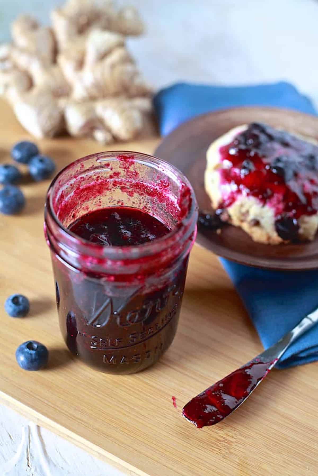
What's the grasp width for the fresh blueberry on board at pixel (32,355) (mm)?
roughly 15 mm

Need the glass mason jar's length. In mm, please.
roughly 108 mm

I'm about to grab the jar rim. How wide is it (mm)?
roughly 68 mm

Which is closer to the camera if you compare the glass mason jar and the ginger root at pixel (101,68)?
the glass mason jar

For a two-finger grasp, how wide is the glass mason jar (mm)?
roughly 66 mm

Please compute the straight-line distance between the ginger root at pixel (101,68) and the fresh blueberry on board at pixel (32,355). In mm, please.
roughly 248 mm

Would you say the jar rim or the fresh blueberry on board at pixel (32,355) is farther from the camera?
the fresh blueberry on board

